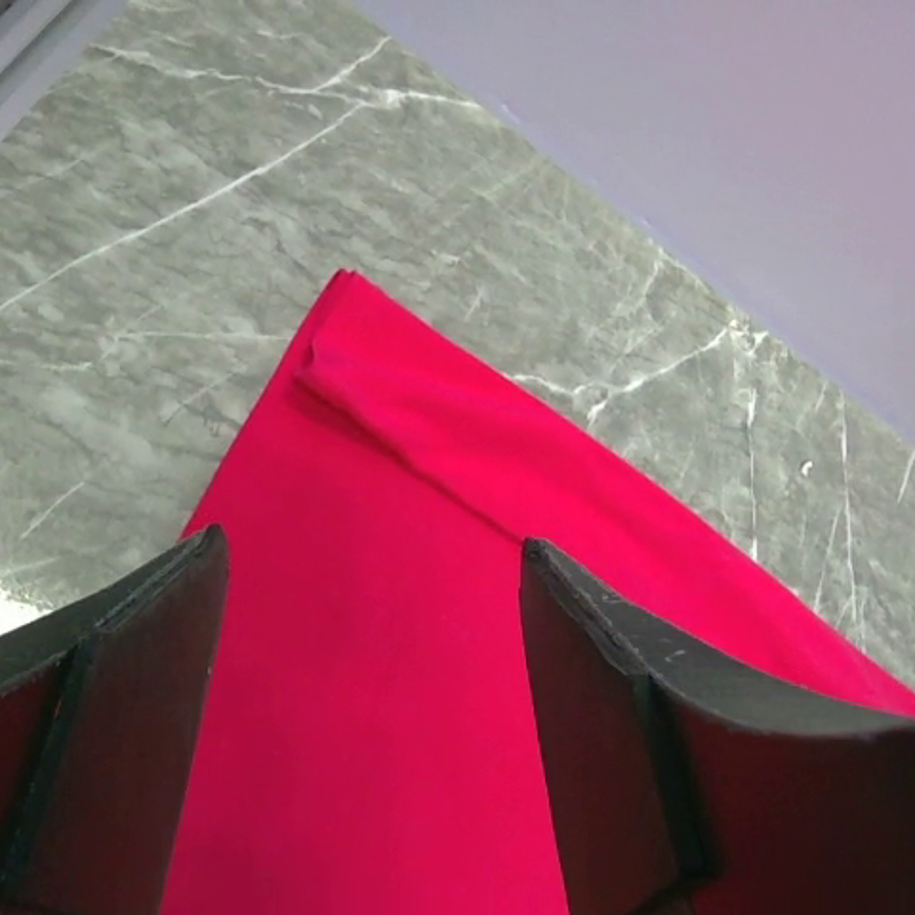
Question: How far would the fingers have to move in a straight line to touch the hemmed red cloth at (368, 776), in m? Number only.
Answer: 0.195

